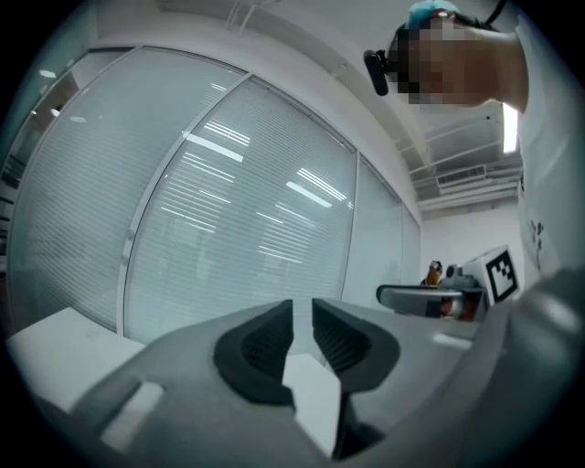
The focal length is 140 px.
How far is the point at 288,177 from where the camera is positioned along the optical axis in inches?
30.11

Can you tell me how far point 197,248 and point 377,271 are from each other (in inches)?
55.96

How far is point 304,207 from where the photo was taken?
31.77 inches

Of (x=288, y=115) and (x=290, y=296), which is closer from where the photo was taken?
(x=290, y=296)

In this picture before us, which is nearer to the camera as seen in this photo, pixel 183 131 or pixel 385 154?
pixel 183 131

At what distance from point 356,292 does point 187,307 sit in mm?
1113

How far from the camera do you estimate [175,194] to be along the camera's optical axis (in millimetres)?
460

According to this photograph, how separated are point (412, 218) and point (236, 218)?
2.820 m

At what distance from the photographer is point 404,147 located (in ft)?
6.392

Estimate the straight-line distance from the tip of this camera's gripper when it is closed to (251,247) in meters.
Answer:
0.555

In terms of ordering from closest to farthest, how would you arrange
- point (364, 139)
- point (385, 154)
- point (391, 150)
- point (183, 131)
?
point (183, 131) → point (364, 139) → point (385, 154) → point (391, 150)

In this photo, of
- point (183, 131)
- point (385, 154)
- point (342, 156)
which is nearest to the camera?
point (183, 131)

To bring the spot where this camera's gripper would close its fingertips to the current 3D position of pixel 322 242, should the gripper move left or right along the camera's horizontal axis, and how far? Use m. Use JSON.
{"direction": "right", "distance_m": 0.165}

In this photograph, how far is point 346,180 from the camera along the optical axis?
105.4 centimetres

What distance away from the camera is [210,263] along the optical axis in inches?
20.57

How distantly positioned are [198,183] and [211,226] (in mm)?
203

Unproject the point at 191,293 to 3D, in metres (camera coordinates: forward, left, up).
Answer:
(0.465, 0.425, -0.249)

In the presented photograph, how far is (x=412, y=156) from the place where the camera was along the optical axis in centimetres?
203.9

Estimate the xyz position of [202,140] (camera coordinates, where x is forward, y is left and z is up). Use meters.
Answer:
(0.520, 0.447, 0.454)

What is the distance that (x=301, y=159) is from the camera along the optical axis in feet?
2.718

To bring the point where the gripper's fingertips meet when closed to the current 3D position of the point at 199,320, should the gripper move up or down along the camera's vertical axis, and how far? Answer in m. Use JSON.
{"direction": "down", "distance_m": 0.319}

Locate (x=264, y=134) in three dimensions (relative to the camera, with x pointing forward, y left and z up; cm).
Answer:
(70.4, 17.8, 58.5)

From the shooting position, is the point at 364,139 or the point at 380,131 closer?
the point at 364,139

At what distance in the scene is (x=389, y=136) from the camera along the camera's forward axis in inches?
73.66

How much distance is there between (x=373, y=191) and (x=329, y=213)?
2.442ft

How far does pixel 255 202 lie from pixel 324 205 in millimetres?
462

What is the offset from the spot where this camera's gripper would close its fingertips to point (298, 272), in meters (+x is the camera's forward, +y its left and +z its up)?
(0.635, -0.013, -0.164)
